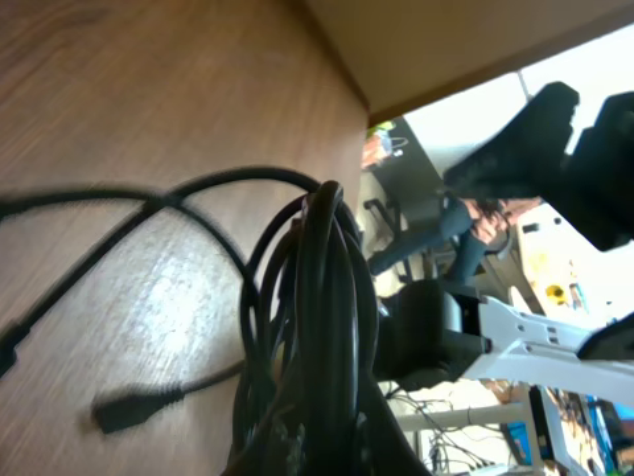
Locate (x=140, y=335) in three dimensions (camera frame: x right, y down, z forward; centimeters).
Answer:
(-12.2, 6.7, 30.3)

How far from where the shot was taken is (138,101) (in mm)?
362

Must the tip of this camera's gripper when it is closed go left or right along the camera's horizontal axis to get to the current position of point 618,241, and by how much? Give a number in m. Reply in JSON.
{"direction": "right", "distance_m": 0.146}

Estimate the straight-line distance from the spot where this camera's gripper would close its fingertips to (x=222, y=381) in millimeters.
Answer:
278

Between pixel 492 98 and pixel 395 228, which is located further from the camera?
pixel 395 228

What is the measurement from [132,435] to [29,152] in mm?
191

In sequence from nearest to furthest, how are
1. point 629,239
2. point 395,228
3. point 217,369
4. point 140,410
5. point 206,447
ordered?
point 629,239
point 140,410
point 206,447
point 217,369
point 395,228

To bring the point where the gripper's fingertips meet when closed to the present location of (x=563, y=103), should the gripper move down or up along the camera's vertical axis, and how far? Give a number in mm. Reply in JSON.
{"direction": "up", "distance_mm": 101}

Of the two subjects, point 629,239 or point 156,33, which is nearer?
point 629,239

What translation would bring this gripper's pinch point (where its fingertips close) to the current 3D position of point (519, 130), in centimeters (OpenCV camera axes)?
(9.8, -8.8, 11.6)

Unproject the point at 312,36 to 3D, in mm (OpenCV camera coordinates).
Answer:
(-7, -329, 701)

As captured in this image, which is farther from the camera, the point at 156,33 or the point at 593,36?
the point at 593,36

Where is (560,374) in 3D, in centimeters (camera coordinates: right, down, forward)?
(21.4, 12.0, 36.3)

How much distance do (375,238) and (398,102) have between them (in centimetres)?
214.9

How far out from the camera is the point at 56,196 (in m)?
0.282

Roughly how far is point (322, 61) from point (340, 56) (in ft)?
0.286

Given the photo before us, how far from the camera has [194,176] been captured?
15.34 inches

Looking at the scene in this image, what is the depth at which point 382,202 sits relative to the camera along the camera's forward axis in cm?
316.0

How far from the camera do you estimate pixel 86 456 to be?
253mm

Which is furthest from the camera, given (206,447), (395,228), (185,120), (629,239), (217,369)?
(395,228)

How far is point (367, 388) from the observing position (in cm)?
8.0

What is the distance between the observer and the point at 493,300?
1.244 ft

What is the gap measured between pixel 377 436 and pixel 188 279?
0.308 metres

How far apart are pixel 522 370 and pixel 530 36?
1.935 ft

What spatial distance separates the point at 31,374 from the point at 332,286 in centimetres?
23.6

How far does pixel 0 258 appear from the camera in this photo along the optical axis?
247 mm

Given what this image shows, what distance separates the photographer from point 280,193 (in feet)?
1.628
